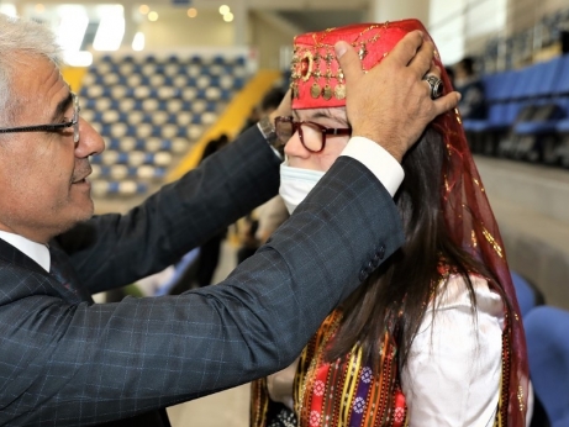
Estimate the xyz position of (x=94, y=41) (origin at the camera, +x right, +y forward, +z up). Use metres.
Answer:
(-4.13, 17.69, 3.74)

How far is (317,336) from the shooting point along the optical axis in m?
1.20

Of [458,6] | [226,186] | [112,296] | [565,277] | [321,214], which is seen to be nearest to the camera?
[321,214]

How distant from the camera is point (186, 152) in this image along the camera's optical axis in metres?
13.9

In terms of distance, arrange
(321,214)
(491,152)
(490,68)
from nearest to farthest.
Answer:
1. (321,214)
2. (491,152)
3. (490,68)

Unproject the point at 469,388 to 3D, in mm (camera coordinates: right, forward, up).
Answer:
(231, 1039, -219)

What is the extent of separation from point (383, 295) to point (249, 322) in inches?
12.2

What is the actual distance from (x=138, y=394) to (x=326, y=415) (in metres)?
0.35

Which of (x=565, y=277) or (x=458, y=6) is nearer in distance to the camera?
(x=565, y=277)

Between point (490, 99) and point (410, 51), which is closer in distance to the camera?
point (410, 51)

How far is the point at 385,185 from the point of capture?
943 millimetres

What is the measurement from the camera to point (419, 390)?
3.46 feet

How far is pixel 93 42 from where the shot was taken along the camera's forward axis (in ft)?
58.0

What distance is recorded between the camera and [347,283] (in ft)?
2.98

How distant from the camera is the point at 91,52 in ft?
51.2

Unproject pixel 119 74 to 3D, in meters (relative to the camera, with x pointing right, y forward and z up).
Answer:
(-3.09, 15.23, 2.60)

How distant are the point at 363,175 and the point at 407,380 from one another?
31 cm

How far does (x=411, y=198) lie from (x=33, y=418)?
591mm

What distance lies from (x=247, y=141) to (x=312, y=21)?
18.4 m

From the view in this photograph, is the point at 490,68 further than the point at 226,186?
Yes

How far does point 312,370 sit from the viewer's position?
3.80 ft

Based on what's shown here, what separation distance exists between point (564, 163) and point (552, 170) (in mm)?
88

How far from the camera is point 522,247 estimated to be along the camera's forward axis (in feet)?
12.0
